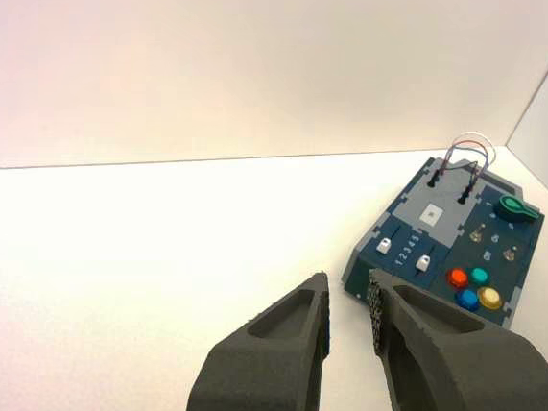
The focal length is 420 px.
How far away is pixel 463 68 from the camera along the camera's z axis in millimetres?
771

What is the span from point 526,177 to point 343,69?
1.663 ft

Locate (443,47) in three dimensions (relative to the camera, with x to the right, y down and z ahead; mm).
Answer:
(308, -287, 728)

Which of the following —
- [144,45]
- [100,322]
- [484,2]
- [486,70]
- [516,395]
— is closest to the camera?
[516,395]

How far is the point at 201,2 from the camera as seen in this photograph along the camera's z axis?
22.90 inches

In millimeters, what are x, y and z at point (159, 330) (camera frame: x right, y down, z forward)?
(-137, 153, 521)

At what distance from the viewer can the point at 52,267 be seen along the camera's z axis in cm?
56.5

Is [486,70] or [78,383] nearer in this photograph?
[78,383]

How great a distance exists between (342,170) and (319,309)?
2.326 ft

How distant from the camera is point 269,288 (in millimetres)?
583

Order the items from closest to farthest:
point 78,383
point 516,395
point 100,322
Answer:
point 516,395 < point 78,383 < point 100,322

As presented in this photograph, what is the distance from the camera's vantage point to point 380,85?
752 mm

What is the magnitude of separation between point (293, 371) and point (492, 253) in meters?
0.588

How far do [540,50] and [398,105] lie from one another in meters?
0.317

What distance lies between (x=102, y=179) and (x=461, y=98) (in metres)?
0.691

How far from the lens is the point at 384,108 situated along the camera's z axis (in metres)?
0.790

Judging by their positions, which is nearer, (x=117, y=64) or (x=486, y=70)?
(x=117, y=64)

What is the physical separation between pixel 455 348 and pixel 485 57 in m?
0.843

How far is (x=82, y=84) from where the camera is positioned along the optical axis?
0.621 metres

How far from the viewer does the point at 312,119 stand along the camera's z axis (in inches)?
30.16

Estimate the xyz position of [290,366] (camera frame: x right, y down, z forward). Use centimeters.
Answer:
(0.3, 3.0, 7.6)

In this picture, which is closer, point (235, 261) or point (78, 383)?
point (78, 383)

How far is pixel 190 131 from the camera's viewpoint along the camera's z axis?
0.717m
